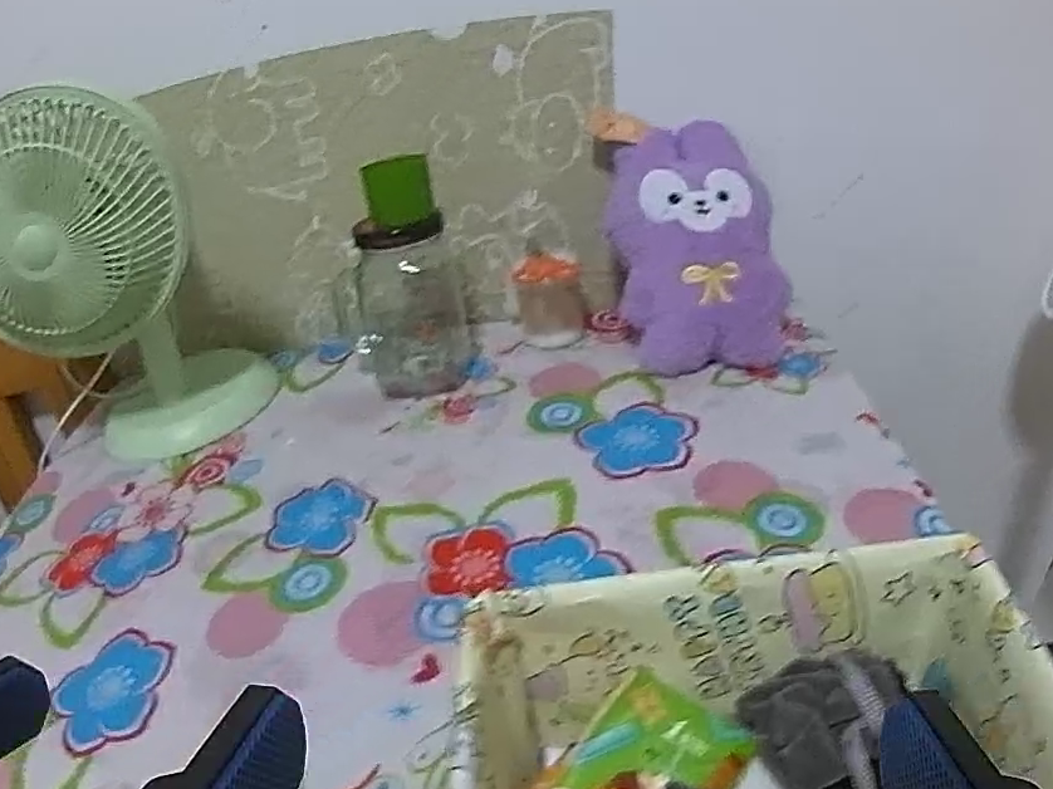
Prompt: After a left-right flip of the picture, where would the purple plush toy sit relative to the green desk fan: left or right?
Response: left

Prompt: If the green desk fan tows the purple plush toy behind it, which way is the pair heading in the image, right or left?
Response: left

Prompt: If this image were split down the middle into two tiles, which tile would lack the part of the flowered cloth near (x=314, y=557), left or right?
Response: right

